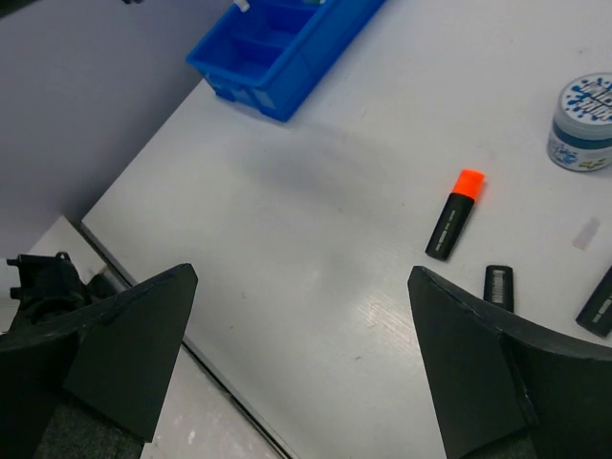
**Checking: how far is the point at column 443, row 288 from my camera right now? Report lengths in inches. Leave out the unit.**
4.6

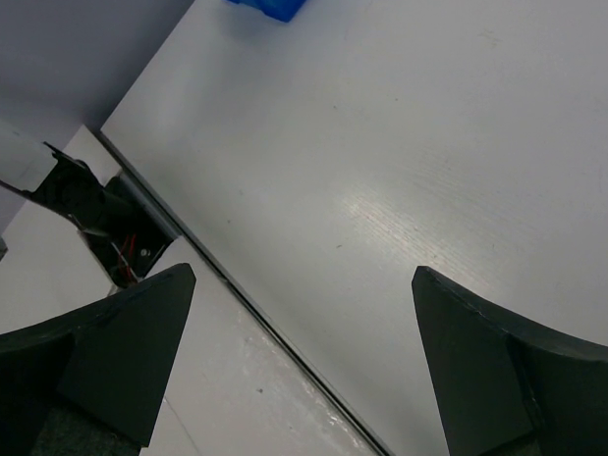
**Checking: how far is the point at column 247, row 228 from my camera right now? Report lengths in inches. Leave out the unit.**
18.8

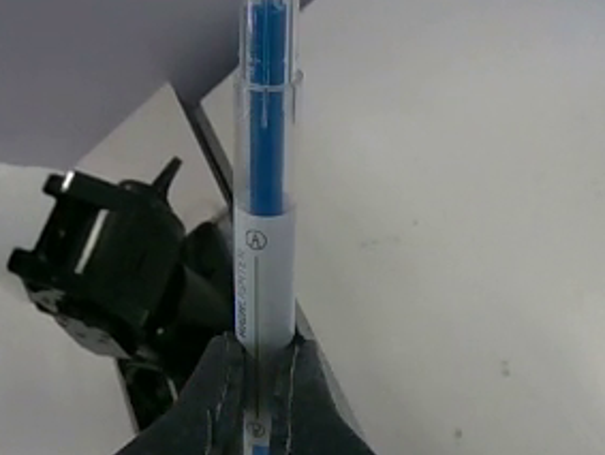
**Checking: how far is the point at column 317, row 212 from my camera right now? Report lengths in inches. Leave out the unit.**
22.1

